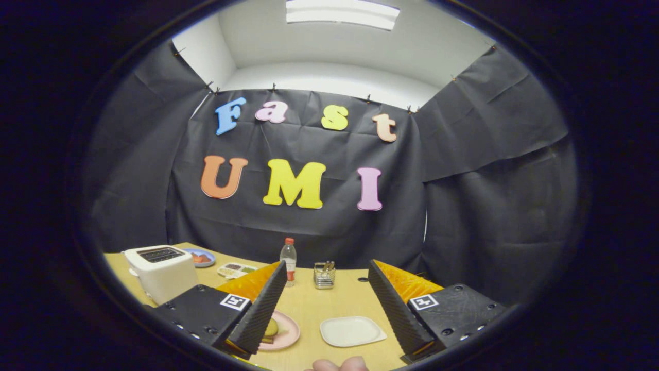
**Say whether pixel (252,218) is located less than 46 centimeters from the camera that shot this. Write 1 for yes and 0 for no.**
0

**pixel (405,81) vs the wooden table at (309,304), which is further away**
pixel (405,81)

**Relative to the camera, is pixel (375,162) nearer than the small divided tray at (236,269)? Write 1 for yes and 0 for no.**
0

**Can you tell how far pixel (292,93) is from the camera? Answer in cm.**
108.2 centimeters

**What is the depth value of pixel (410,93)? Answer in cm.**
129.0 centimeters

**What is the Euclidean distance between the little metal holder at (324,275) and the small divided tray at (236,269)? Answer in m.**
0.388 meters

